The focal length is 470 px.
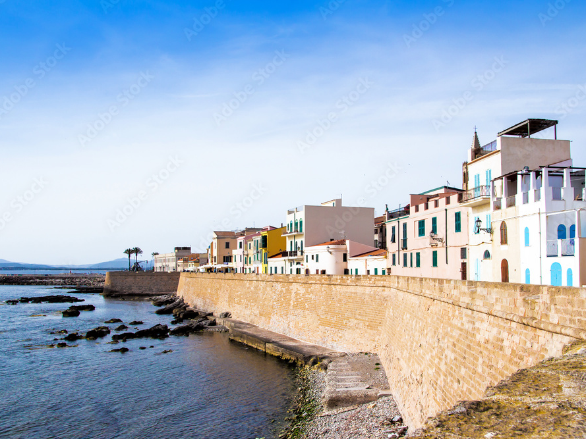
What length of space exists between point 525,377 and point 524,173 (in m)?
15.0

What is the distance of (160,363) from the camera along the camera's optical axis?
28.2 meters

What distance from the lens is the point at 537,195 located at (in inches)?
729

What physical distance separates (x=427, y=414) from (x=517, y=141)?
15431 mm

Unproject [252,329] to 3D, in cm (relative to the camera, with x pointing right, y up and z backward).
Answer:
(-302, -812, -3454)

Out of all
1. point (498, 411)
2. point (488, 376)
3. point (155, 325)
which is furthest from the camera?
point (155, 325)

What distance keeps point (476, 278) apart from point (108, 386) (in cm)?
1922

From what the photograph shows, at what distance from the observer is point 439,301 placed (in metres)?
14.2

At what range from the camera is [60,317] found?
168 ft

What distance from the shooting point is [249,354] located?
29.0 meters

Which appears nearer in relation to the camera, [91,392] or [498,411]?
[498,411]

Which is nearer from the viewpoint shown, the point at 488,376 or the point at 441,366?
the point at 488,376

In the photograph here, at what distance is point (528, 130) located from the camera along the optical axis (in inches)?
931

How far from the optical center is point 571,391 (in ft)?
17.6

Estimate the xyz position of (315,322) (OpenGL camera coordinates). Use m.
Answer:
(1.35, -6.22, -28.37)

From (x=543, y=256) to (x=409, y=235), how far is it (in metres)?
12.7

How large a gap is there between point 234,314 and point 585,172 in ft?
102

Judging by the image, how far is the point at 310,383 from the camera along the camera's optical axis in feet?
70.5

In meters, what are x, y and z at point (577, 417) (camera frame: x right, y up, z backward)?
(2.90, -2.02, -4.80)

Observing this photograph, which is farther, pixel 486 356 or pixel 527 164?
pixel 527 164

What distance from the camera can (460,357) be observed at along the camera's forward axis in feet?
37.1

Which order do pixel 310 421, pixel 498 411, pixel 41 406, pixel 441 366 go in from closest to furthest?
pixel 498 411
pixel 441 366
pixel 310 421
pixel 41 406

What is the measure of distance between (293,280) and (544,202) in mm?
18216
